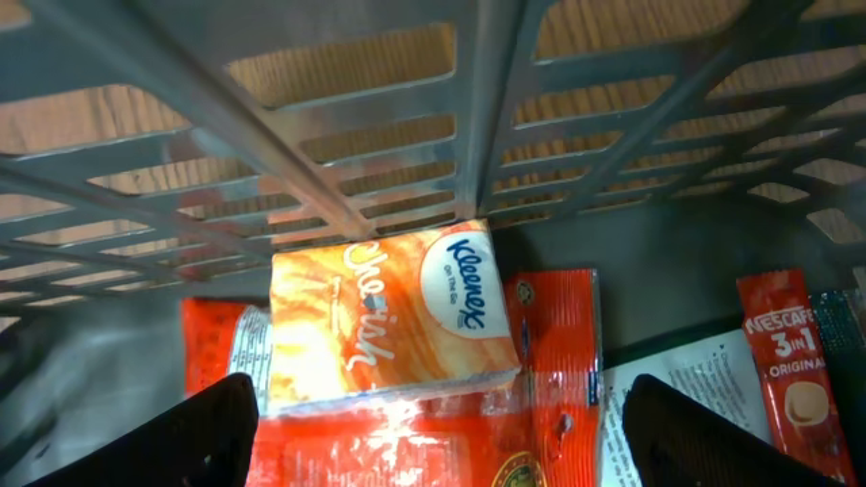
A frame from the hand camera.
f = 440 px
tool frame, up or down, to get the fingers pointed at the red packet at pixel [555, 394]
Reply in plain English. To aim directly at the red packet at pixel [555, 394], the end effector must shift, in its own frame, down.
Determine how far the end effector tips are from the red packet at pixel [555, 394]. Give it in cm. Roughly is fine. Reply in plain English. Right now, the red packet at pixel [555, 394] is 8 cm from the gripper tips.
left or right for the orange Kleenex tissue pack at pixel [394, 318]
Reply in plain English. To center on the orange Kleenex tissue pack at pixel [394, 318], the arm must translate left.
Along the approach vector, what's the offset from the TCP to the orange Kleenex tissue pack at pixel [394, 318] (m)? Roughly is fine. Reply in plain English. The along-axis distance from the fingertips to the orange Kleenex tissue pack at pixel [394, 318] works out to 0.04 m.
